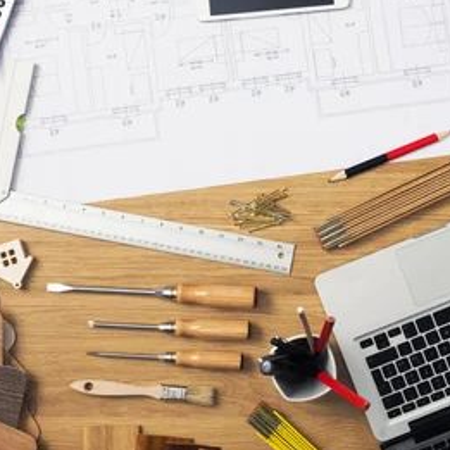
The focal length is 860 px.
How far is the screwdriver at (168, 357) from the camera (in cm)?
126.1
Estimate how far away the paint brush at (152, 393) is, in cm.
126.2
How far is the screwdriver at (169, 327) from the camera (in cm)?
126.0
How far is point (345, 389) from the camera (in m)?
1.165
